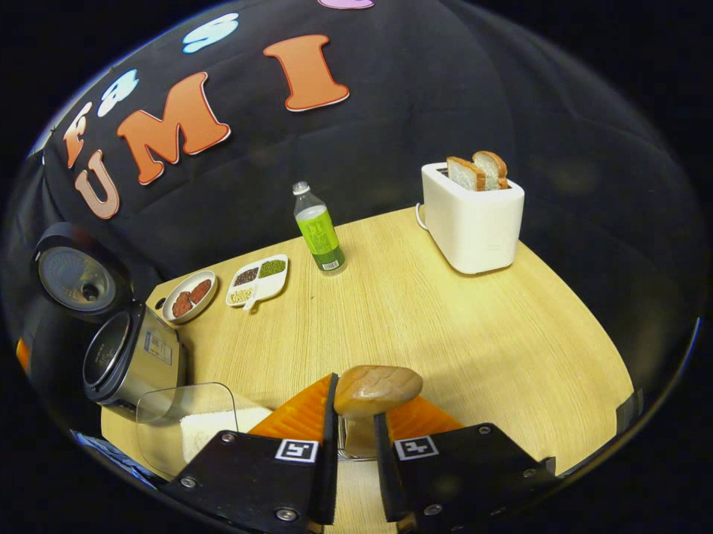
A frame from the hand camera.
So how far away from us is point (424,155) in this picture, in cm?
54.9 cm
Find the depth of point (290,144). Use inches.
19.7 in
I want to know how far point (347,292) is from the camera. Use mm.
420 mm
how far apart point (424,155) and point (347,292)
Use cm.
45.4 cm
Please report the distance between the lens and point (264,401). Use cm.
26.7 cm
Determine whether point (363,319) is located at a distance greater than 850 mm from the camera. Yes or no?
No
